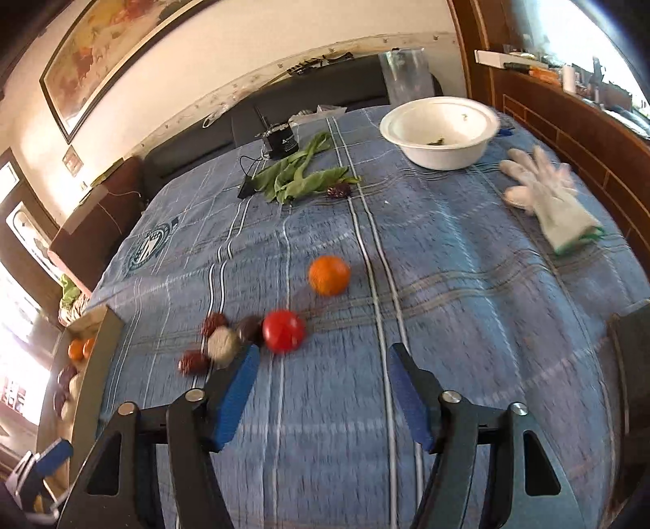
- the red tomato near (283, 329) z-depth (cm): 16.5
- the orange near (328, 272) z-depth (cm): 18.0
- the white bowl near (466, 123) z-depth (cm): 24.1
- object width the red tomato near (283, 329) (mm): 30
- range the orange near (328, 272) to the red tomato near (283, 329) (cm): 5.2
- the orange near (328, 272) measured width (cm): 3.1
